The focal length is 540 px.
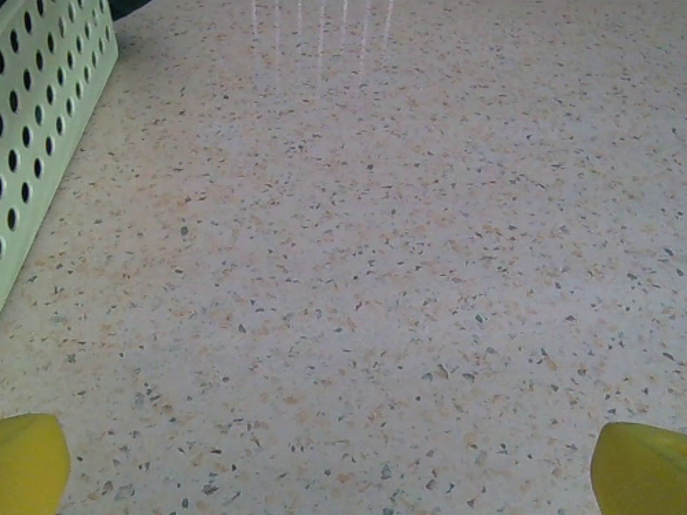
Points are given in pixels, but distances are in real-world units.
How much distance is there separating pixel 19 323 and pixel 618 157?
0.289 metres

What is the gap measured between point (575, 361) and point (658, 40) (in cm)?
29.6

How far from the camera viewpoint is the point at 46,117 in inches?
8.37

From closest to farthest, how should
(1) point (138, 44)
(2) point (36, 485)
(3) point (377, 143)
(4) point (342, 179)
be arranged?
(2) point (36, 485), (4) point (342, 179), (3) point (377, 143), (1) point (138, 44)

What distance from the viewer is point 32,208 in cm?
20.6

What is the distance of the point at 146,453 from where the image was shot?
16.3 cm

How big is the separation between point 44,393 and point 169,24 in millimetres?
271

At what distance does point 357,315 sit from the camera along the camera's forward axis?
0.669 ft

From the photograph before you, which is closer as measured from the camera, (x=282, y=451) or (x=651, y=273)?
(x=282, y=451)

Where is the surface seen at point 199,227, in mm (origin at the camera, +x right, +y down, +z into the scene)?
(-62, -13, 228)

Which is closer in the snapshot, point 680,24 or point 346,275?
point 346,275

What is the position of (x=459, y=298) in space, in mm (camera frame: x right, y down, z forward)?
(45, 16, 213)

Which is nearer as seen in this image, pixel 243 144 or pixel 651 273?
pixel 651 273

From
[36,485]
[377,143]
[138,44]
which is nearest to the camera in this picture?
[36,485]

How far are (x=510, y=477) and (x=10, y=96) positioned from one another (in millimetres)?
214

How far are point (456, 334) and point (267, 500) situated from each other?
8.9 centimetres

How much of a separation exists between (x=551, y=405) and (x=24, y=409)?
17.5cm

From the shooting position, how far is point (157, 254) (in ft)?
0.710

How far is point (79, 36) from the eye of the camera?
0.798 ft

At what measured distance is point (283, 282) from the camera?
212 millimetres

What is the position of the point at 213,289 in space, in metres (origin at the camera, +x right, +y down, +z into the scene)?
(-0.051, 0.012, 0.207)

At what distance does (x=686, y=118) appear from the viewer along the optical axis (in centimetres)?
31.2

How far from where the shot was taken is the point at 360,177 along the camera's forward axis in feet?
0.845
